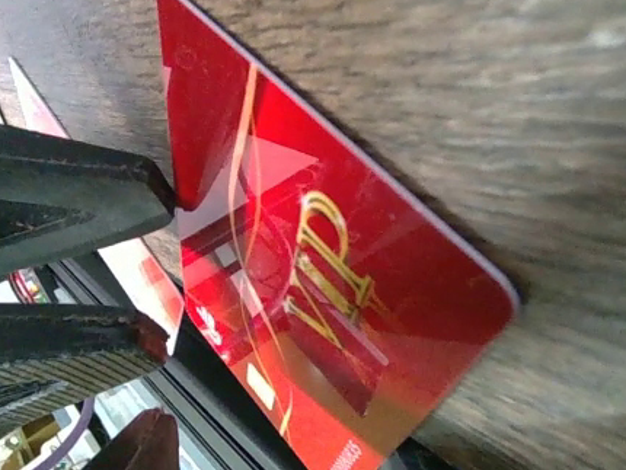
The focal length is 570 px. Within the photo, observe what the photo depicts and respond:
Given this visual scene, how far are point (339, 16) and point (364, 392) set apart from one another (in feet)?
0.164

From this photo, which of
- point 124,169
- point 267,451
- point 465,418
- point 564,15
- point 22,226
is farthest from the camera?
point 267,451

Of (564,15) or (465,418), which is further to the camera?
(465,418)

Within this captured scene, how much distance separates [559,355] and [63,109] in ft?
0.409

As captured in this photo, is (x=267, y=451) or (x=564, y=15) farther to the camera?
(x=267, y=451)

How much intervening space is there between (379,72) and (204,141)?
0.037 metres

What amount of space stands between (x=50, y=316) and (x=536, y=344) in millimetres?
61

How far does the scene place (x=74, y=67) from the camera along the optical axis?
0.108 meters

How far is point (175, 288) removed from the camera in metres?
0.133

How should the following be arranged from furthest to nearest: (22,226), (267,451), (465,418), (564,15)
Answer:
(267,451) → (22,226) → (465,418) → (564,15)

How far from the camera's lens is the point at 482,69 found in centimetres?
3.8

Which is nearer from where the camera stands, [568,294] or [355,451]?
[568,294]

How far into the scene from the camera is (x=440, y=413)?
0.067 m

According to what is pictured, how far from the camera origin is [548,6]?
1.30 inches

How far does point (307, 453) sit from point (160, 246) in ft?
0.176

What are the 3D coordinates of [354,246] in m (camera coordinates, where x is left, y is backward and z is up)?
(-0.004, -0.061, -0.001)

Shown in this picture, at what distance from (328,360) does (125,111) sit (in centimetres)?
5.6

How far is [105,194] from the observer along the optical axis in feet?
0.302

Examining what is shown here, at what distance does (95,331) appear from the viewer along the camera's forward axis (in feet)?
0.251

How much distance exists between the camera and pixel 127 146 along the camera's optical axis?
10.8 cm

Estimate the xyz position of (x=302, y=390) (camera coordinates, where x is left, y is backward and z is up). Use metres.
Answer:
(0.002, -0.096, -0.026)

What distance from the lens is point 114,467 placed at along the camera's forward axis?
6.6 cm

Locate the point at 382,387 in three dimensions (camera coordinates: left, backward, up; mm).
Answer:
(-9, -73, -19)
